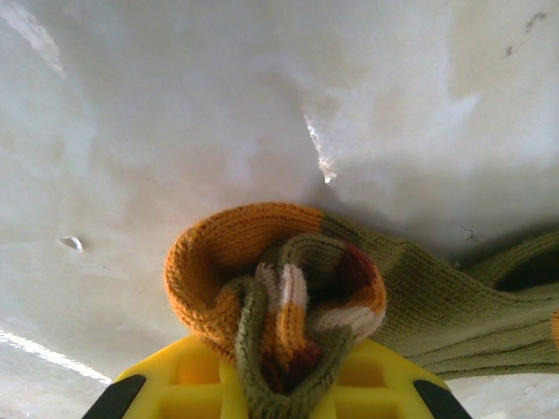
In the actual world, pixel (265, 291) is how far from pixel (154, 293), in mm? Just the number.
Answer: 37
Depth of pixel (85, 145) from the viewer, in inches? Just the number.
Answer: 2.6
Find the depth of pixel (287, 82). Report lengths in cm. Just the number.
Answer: 6.4
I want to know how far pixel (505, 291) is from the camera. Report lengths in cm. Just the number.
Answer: 10.0
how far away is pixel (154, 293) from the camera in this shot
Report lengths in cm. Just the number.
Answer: 9.5
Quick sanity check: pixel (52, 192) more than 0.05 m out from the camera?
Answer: yep
